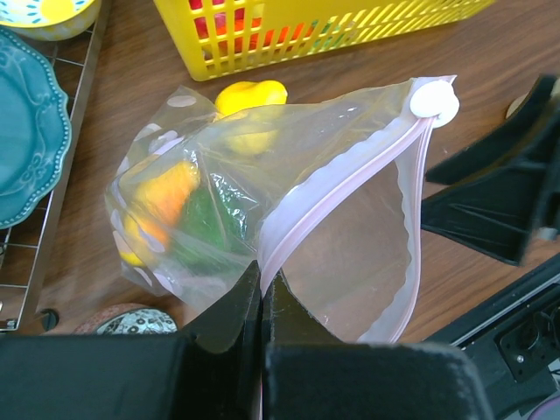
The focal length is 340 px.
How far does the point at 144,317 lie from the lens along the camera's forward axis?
0.33 meters

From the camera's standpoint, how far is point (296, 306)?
0.327 ft

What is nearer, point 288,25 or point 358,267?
point 288,25

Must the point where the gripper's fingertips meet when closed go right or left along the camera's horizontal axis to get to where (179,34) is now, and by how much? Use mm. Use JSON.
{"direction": "left", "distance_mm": 77}

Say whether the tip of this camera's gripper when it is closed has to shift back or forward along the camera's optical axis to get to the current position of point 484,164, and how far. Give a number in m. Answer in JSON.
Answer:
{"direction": "forward", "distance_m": 0.147}

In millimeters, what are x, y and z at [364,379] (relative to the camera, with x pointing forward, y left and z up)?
(33, -8, -16)

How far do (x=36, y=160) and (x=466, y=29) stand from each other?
1.773ft

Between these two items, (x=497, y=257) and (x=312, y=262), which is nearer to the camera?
(x=497, y=257)

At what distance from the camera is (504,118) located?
470mm

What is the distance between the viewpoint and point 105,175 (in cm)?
37.3

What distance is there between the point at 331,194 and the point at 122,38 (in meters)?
0.38

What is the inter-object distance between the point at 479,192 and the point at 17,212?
1.204 ft

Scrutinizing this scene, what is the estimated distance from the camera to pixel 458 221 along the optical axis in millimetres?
234

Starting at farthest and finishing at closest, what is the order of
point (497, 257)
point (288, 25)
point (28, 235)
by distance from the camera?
point (28, 235) → point (288, 25) → point (497, 257)

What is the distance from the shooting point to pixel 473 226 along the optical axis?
0.752 feet

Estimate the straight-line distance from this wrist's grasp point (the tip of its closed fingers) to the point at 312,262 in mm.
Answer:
272

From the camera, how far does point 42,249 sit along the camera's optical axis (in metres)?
0.31

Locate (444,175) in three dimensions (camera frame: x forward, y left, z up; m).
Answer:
(0.317, -0.148, 0.035)

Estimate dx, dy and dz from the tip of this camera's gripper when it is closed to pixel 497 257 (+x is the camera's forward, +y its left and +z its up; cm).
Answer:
(7.1, -14.6, -0.5)

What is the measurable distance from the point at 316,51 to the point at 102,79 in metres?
0.24

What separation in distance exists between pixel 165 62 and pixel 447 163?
0.32 m

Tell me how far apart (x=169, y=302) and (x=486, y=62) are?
0.52 m

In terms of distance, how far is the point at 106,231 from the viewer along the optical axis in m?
0.37

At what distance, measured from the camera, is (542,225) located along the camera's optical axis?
0.22 meters

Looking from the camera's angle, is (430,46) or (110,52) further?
(430,46)

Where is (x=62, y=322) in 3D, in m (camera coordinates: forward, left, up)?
(0.362, 0.239, -0.117)

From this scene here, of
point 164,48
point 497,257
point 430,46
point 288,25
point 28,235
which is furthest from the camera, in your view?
point 430,46
